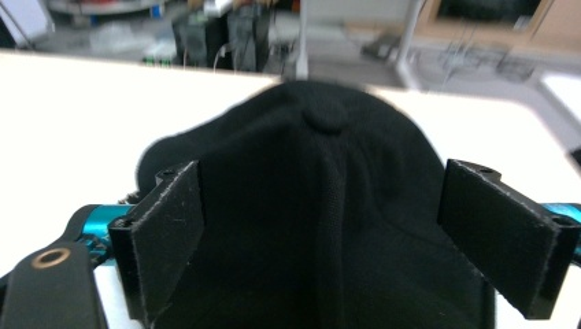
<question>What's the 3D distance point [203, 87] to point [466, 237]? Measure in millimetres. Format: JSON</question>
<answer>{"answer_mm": 306}</answer>
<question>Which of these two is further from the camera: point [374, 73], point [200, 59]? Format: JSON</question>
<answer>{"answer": "point [374, 73]"}</answer>
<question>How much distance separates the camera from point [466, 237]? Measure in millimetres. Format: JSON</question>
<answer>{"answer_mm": 90}</answer>
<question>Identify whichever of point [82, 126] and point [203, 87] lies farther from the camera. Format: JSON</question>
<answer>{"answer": "point [203, 87]"}</answer>
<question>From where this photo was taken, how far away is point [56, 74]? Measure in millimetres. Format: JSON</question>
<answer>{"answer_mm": 348}</answer>
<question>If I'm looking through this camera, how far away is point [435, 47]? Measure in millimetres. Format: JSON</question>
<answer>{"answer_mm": 2215}</answer>
